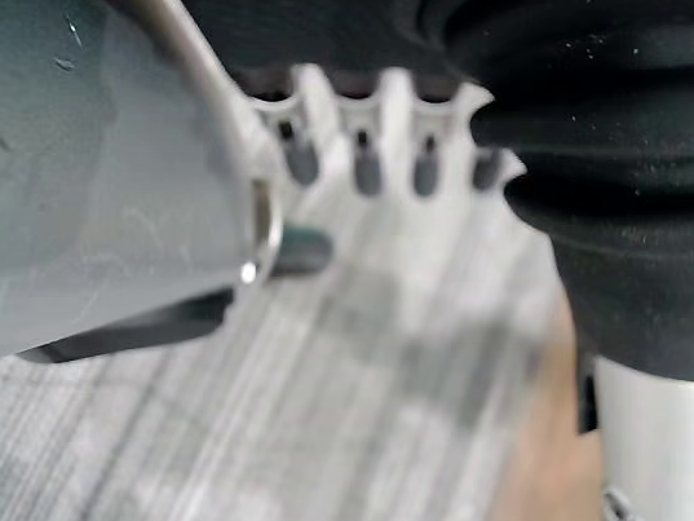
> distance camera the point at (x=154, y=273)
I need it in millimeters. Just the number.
124
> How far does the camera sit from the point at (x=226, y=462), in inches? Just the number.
17
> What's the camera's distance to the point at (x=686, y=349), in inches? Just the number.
2
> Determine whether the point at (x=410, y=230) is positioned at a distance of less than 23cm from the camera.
No
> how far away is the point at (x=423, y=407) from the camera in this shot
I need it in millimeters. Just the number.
473
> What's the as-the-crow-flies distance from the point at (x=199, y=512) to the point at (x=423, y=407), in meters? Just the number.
0.27
